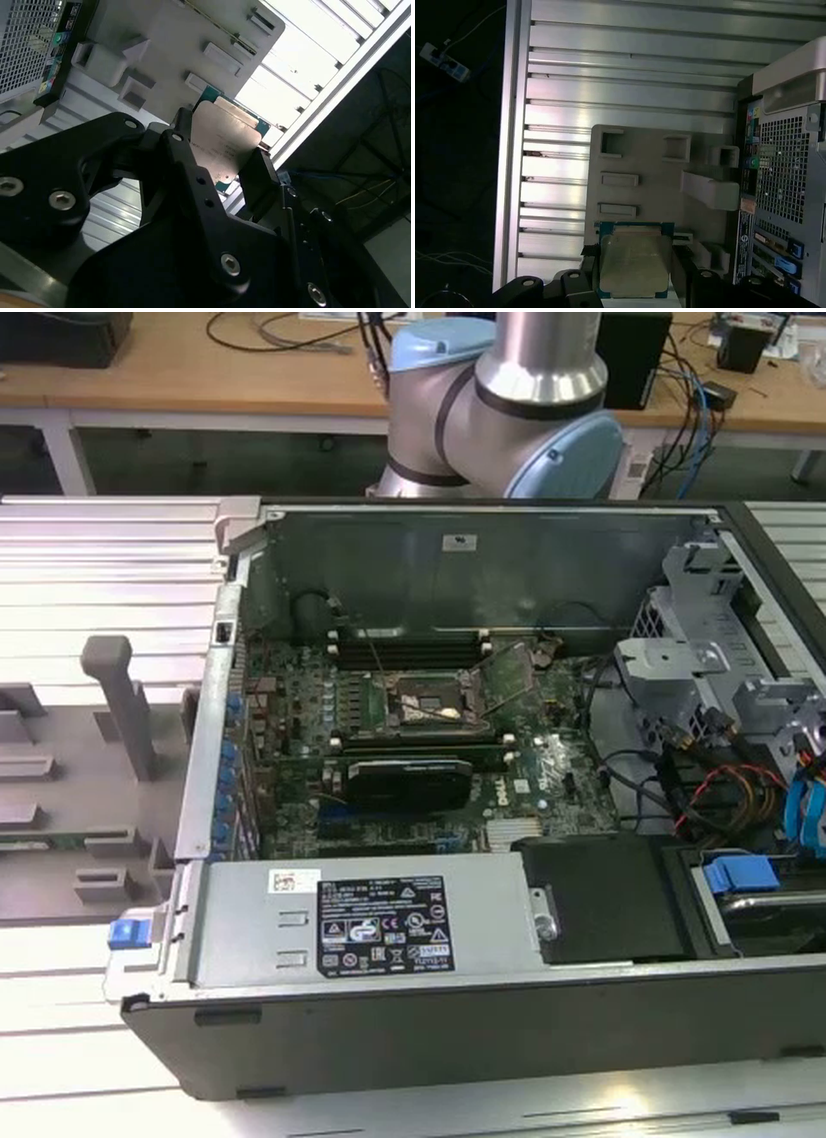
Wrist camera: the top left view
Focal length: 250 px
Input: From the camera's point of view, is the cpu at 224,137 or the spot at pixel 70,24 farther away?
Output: The spot at pixel 70,24
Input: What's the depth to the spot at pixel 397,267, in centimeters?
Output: 113.6 cm
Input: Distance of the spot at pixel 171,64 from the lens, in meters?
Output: 0.352 m
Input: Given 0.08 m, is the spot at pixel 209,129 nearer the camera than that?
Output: No
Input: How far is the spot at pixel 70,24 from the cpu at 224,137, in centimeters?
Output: 28.3 cm
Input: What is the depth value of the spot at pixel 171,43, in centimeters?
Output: 33.8 cm
